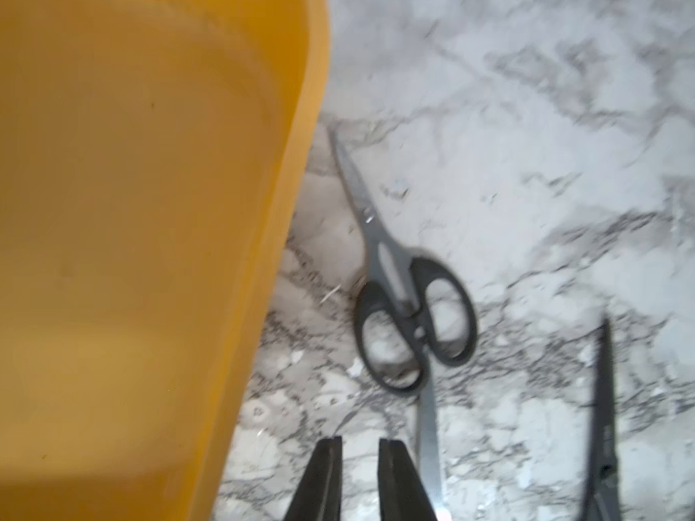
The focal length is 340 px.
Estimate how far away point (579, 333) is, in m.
0.18
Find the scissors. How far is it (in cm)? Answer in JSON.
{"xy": [416, 272], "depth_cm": 16.2}
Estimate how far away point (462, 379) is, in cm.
16.6
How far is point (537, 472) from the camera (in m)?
0.17
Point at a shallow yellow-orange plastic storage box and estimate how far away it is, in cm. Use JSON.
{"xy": [95, 92], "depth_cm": 13.4}
